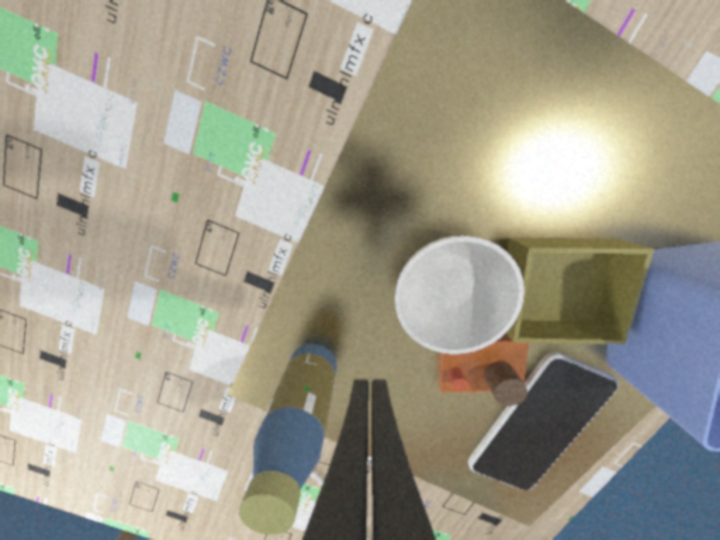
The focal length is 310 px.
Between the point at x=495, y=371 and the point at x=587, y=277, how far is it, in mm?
104 mm
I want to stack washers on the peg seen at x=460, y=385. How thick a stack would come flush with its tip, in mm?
15 mm
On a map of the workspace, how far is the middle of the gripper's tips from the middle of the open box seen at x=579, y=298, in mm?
147 mm
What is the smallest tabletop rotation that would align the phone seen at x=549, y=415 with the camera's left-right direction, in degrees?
67°
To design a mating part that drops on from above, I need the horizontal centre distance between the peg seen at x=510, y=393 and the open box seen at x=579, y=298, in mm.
89 mm
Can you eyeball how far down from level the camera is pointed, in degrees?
72°
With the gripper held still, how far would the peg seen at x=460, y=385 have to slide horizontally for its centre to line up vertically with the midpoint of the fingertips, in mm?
108 mm
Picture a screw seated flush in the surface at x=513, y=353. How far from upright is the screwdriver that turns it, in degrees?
0°
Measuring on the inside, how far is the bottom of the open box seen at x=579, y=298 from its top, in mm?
30 mm
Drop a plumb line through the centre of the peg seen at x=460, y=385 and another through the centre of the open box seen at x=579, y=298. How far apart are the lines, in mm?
110 mm
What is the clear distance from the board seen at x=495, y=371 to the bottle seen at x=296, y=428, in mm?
92 mm
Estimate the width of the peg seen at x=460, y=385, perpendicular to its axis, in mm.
13 mm
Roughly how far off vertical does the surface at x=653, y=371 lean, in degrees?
0°
